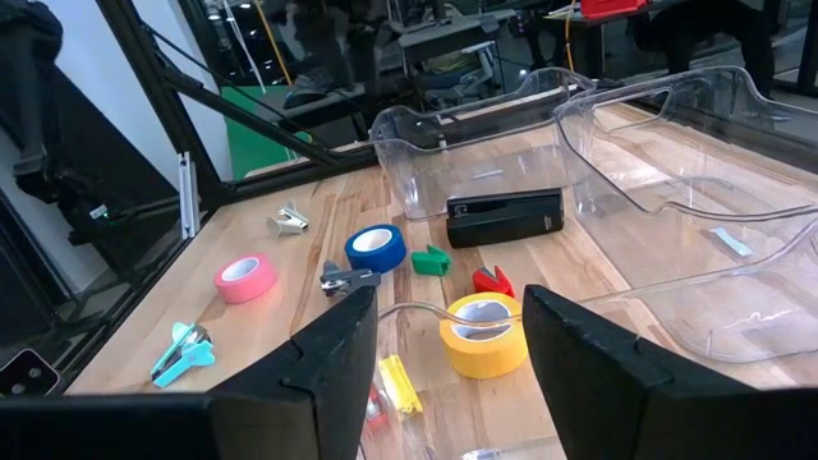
1. Which way could the teal staple remover at (x=188, y=353) slide in the image and risk hitting the blue roll at (x=376, y=247), left or right?
Right
2. If the image were rotated 90 degrees clockwise, would the blue roll at (x=376, y=247) be below or above the teal staple remover at (x=188, y=353)?
Below
3. If the image were cropped to keep only x >= width / 2, would the pink tape roll at (x=246, y=279) be cut out?
Yes
